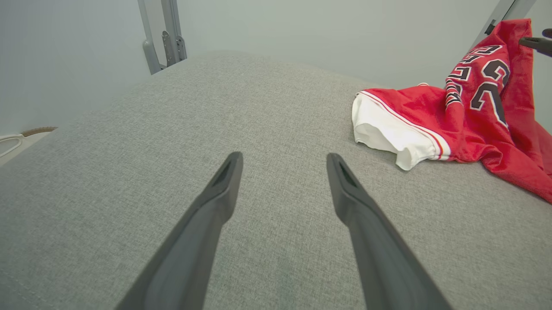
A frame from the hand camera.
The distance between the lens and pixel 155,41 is eight hundred eight millimetres.
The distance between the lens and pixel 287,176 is two hundred eight millimetres.
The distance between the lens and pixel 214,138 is two hundred thirty-six millimetres.
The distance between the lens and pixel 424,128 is two hundred sixty millimetres.
